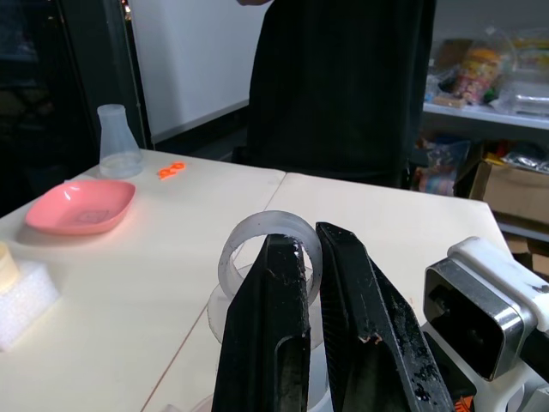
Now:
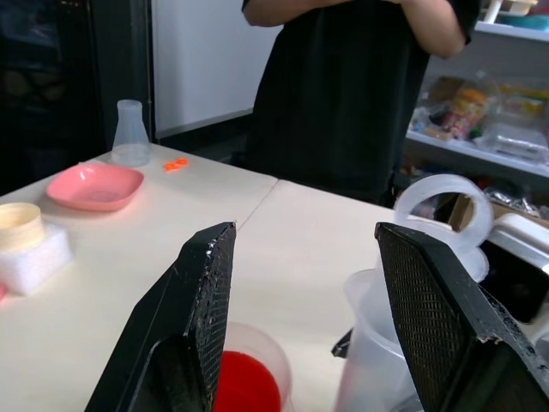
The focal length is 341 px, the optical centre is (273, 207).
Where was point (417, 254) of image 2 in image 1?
on the gripper
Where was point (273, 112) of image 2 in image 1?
[271, 98]
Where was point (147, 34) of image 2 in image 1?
[126, 32]
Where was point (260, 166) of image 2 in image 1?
[264, 160]
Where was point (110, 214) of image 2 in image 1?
[100, 236]
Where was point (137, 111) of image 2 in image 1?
[121, 115]
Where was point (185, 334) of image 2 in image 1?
on the gripper
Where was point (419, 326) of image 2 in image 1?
on the gripper
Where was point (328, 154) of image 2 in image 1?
[338, 138]
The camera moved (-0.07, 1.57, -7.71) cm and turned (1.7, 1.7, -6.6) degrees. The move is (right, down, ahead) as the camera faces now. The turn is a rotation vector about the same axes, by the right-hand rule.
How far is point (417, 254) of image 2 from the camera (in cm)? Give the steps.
In image 1: it moves with the camera, so can't triangulate
Estimated depth ≈ 7.7 cm
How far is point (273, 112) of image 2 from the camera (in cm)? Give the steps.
In image 1: (271, 98)
Lens distortion: small
With the camera's turn undone = (271, 98) rotated by (-1.7, -1.7, 6.6) degrees = (273, 109)
Disparity in y = 109 − 112 = -3 px, too small to triangulate
Estimated depth ≈ 86.2 cm
